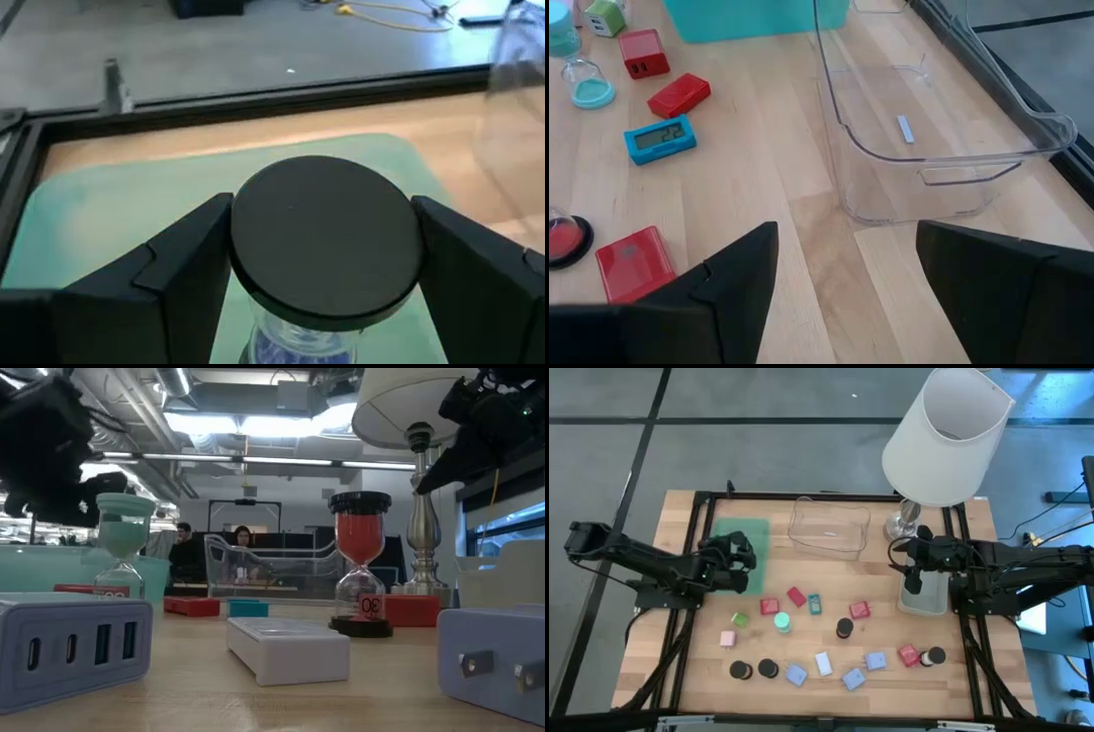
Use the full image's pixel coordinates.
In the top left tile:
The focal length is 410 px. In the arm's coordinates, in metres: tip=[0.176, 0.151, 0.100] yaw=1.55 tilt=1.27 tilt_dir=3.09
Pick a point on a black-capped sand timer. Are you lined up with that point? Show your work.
Black-capped sand timer: at (325, 241)
Where the gripper would land if lowered straight down: (319, 212)
Error right in the picture: about -0.001 m
Error up in the picture: about -0.016 m
Picture right, in the arm's axes = (cos(yaw), sin(yaw)) = (cos(1.55), sin(1.55)) = (0.021, 1.000)
Picture up, in the arm's axes = (-sin(yaw), cos(yaw)) = (-1.000, 0.021)
Move = error right * picture right + error up * picture up = -0.001 * (0.021, 1.000) + (-0.016) * (-1.000, 0.021) = (0.016, -0.001) m
Target = tip + move = (0.176, 0.151) + (0.016, -0.001) = (0.192, 0.150) m
Distance to move = sqrt(0.016^2 + (-0.001)^2) = 0.016 m
Lined up (within 0.02 m)? 0.016 < 0.02, so yes
